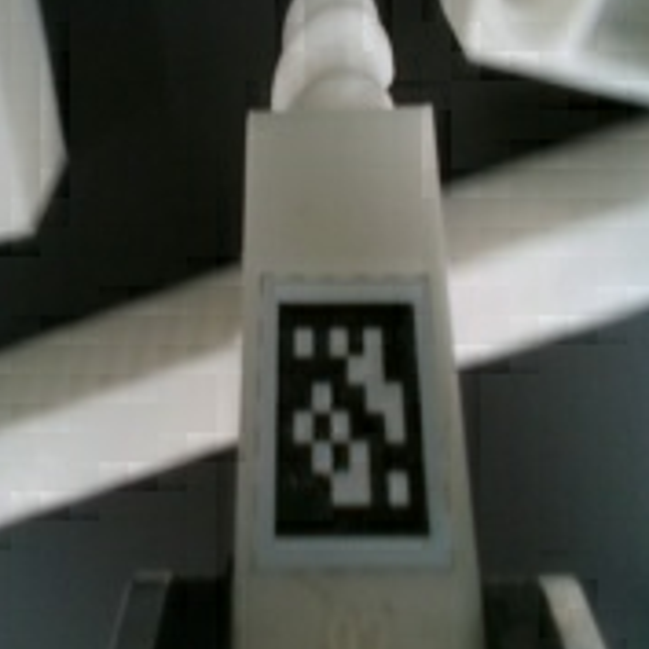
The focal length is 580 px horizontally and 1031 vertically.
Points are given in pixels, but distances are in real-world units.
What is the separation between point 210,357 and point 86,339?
5.1cm

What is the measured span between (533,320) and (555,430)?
0.06 meters

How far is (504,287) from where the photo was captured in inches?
6.92

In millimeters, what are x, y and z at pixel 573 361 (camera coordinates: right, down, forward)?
(94, 8, 222)

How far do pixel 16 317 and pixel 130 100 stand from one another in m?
0.06

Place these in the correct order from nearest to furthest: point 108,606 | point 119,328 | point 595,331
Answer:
point 119,328 < point 595,331 < point 108,606

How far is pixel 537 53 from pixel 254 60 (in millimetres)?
82

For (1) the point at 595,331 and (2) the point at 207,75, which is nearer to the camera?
(2) the point at 207,75

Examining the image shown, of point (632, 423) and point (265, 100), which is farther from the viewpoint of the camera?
point (632, 423)

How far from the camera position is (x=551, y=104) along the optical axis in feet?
0.63

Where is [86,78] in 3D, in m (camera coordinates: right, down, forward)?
(-0.074, -0.043, 0.178)

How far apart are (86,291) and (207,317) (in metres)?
0.05

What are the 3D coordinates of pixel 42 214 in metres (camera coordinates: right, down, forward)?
(-0.094, -0.021, 0.190)

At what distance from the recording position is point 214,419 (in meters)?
0.18

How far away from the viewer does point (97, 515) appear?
0.23m

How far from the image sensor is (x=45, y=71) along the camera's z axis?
0.576ft

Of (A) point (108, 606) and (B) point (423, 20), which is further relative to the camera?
(A) point (108, 606)

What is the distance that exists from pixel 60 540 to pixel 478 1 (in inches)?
7.60

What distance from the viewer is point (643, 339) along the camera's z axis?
22.1 centimetres

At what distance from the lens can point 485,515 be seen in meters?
0.24

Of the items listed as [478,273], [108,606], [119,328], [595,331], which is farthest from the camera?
[108,606]

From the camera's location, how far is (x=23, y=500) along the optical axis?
0.19 m

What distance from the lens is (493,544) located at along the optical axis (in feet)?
0.82
